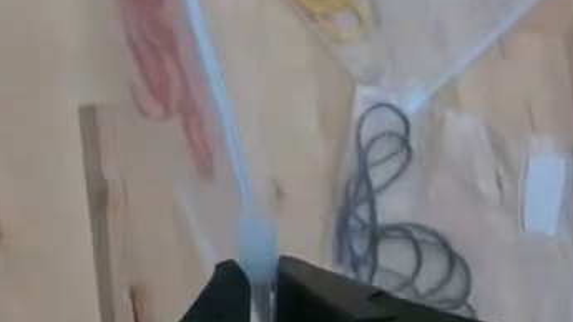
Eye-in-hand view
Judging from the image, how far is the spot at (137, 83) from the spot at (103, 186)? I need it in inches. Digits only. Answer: 2.4
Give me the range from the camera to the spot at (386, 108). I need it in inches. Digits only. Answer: 12.6
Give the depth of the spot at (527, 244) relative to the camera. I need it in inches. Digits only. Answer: 12.8
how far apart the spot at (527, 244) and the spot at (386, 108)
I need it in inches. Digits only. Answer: 4.3
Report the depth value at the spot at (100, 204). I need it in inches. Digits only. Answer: 10.7
